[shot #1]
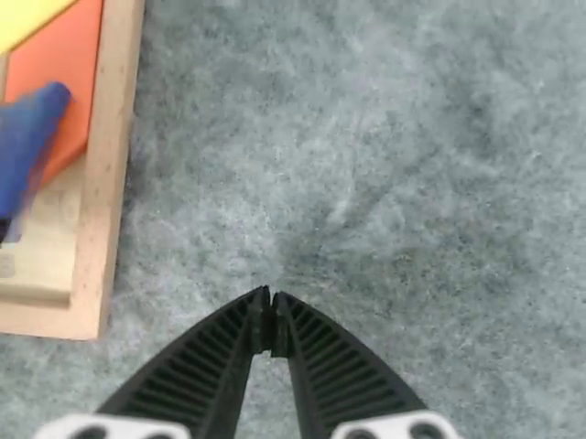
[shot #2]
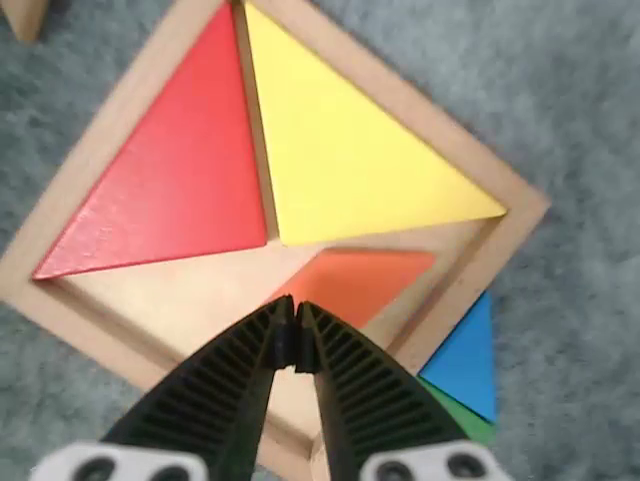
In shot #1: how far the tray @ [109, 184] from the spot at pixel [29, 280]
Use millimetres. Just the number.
43
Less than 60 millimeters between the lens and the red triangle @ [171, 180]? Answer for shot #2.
Nope.
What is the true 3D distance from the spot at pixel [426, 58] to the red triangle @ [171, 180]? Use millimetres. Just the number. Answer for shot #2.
85
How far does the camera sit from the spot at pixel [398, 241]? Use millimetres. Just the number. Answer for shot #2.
144
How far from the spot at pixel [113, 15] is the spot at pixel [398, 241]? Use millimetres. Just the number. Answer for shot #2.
108
